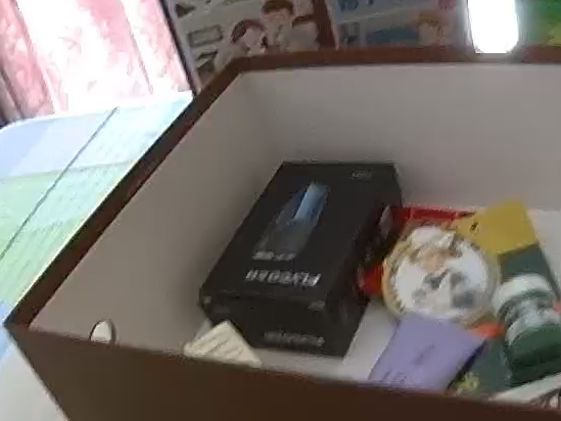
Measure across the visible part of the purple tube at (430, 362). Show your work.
Actual span ≈ 3.9 cm
Edges: (390, 340), (455, 376)
Apparent span = √((455 − 390)² + (376 − 340)²) = 74 px
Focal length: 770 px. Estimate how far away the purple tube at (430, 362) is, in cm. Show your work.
Depth = focal length × actual span / apparent span = 770 × 3.9 / 74 = 40.6 cm
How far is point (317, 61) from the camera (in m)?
0.45
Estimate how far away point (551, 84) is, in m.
0.41
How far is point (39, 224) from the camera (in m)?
0.59
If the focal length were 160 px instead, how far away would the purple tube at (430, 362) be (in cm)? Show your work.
Depth = focal length × actual span / apparent span = 160 × 3.9 / 74 = 8.4 cm
